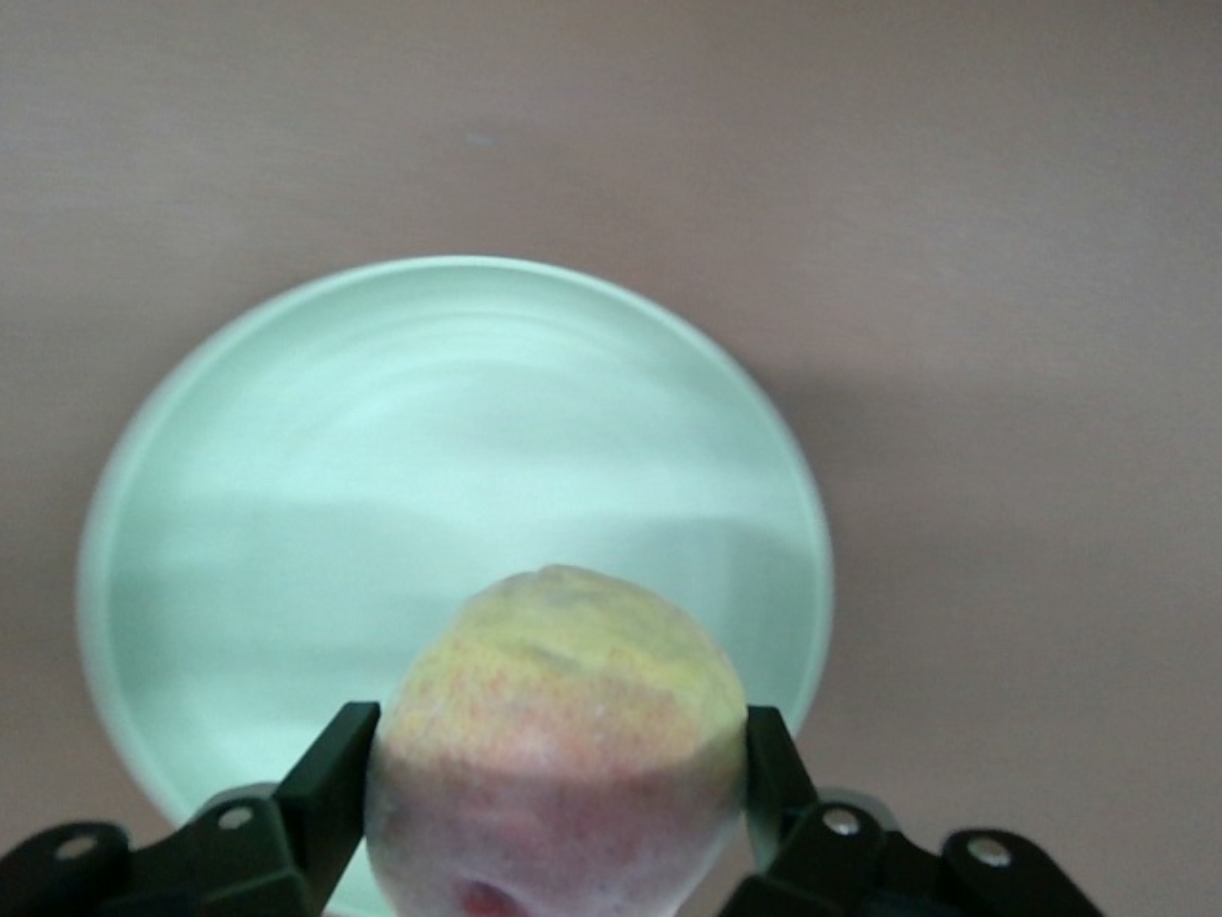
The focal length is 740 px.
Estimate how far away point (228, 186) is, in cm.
22.0
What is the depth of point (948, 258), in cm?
25.1
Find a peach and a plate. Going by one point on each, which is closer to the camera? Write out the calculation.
Peach: at (558, 763), depth: about 11.5 cm
Plate: at (417, 430), depth: about 23.7 cm
Depths: 11.5 < 23.7
Closer to the camera: peach
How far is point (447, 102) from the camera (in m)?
0.223
